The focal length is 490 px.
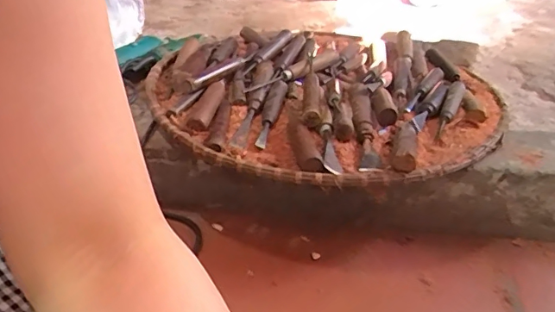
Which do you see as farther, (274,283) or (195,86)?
(195,86)

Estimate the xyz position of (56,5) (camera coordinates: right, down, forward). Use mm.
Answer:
(-89, -61, 197)

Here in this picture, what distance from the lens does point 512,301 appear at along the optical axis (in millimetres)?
561

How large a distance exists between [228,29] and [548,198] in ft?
2.479

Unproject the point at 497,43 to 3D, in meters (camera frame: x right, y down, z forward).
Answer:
(0.514, -0.263, 1.153)

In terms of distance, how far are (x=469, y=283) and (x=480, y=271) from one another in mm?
30

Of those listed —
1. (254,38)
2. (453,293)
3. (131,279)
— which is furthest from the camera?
(254,38)

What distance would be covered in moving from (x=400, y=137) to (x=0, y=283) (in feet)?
1.438

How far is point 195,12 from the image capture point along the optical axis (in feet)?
4.029

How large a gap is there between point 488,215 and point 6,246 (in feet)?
1.826

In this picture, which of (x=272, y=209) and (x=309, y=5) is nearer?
(x=272, y=209)

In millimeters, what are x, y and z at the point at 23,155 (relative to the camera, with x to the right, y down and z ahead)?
(-111, 0, 214)

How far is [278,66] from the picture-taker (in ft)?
2.423

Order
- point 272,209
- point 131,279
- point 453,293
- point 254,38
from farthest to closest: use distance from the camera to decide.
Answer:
point 254,38 > point 272,209 > point 453,293 > point 131,279

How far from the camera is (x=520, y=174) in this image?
60.0 centimetres

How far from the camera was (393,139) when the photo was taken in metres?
0.594

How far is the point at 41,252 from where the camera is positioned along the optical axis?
240mm

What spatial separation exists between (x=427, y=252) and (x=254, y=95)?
0.306 m

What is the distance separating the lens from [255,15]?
1.197 meters

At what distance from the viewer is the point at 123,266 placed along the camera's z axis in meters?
0.248

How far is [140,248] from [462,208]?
0.478 meters

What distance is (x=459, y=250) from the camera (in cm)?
60.7

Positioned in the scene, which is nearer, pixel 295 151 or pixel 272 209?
pixel 295 151
